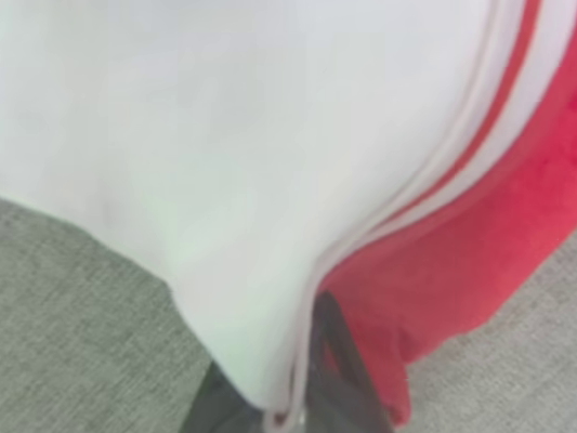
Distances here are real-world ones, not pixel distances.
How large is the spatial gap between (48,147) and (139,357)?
0.159 feet

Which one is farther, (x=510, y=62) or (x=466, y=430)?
(x=466, y=430)

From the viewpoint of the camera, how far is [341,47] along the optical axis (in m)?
0.104

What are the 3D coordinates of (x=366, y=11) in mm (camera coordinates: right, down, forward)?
(15, -38, 103)

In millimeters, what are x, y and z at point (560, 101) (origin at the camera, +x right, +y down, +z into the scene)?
(57, -24, 111)

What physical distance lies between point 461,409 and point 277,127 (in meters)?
0.086

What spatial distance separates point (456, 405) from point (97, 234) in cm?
9.6

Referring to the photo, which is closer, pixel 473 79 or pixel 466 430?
pixel 473 79

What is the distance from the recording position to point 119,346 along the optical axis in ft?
0.388

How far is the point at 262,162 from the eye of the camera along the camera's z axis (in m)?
0.106

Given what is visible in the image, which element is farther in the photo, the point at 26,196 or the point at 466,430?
the point at 466,430

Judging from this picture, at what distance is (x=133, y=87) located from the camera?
10.7cm

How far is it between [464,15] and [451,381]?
0.084 meters

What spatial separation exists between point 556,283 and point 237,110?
8.4 cm

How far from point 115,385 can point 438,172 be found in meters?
0.086

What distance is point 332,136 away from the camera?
0.343 ft

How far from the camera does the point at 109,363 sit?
0.119 metres

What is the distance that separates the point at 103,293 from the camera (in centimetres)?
11.5

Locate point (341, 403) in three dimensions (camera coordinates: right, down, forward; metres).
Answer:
(0.008, 0.027, 0.075)

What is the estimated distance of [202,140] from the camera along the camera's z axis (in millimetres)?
108

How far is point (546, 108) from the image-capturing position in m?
0.111
